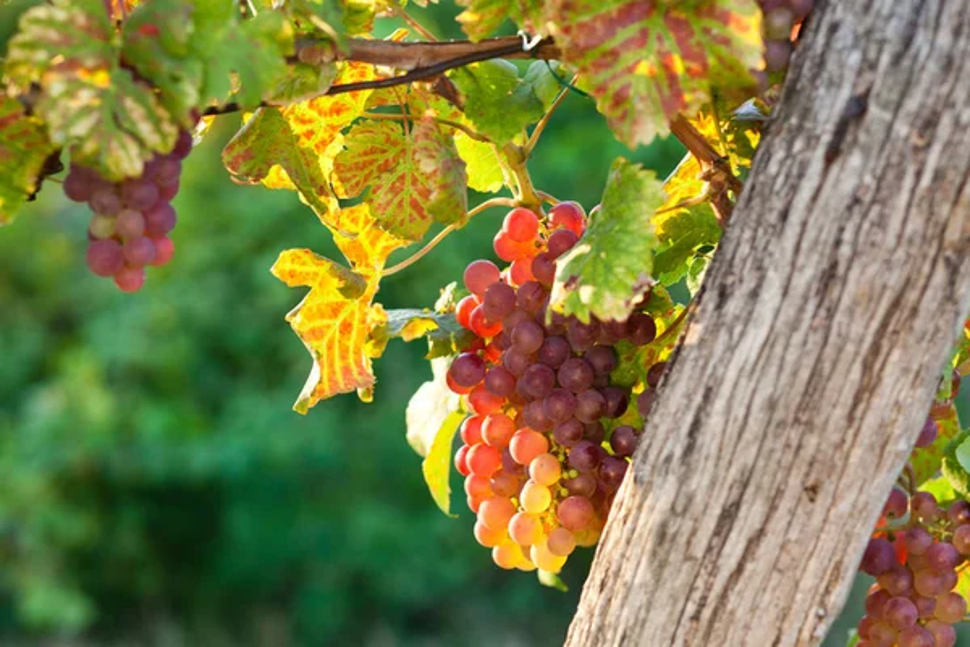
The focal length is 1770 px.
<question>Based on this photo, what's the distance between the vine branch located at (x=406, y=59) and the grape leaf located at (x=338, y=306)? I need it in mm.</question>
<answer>135 millimeters</answer>
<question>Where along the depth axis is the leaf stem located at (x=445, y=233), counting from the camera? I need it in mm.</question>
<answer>777 millimeters</answer>
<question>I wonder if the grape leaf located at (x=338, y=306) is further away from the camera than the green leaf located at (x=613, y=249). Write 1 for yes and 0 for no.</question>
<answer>1</answer>
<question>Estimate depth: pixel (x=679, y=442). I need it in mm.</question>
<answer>650 millimeters</answer>
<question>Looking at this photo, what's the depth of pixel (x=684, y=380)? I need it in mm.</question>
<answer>648 millimeters</answer>
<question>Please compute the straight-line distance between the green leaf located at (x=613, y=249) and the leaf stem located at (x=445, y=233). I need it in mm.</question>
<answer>147 millimeters</answer>
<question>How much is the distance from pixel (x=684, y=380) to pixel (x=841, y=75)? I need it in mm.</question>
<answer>123 millimeters</answer>
